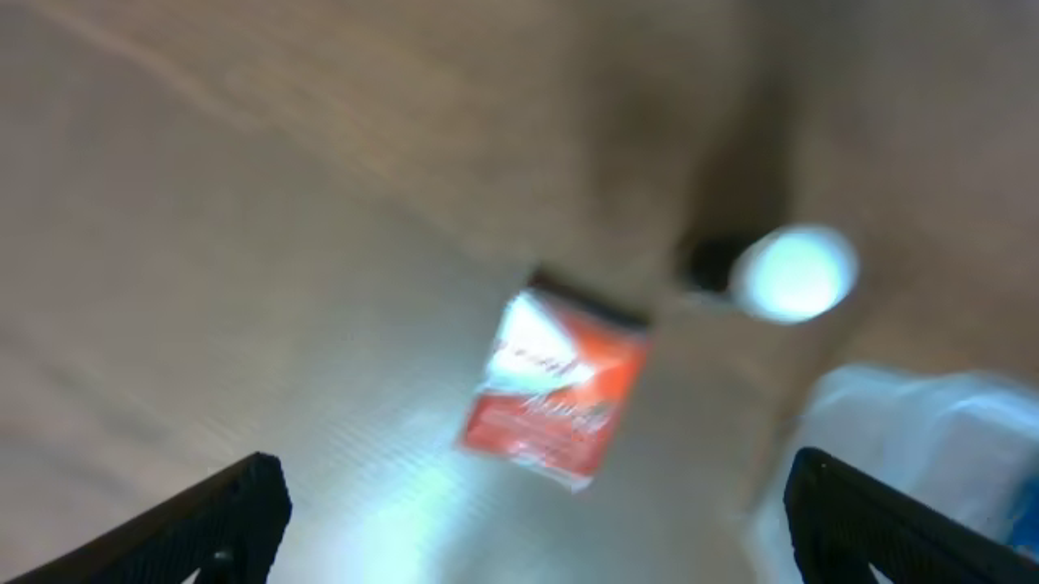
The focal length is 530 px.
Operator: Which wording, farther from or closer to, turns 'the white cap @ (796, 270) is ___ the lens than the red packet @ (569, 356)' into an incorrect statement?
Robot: Farther from
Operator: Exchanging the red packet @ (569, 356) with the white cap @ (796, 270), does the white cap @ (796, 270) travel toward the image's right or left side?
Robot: Left
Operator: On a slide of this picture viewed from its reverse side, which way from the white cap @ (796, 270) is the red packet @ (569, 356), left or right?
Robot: Right
